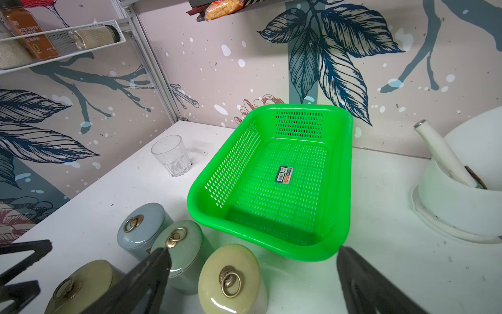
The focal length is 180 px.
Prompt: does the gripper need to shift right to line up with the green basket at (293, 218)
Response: Yes.

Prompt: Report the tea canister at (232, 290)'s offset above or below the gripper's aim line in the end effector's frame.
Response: Down 129 mm.

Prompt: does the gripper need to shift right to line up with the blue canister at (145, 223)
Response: No.

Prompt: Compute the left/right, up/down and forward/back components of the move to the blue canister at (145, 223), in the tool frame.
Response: Left 180 mm, down 138 mm, forward 152 mm.

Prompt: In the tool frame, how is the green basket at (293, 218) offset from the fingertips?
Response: Right 81 mm, down 173 mm, forward 199 mm.

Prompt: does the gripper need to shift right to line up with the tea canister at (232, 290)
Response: No.

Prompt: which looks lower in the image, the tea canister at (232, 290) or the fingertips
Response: The tea canister at (232, 290).

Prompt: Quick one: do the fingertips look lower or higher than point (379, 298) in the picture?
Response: Higher.

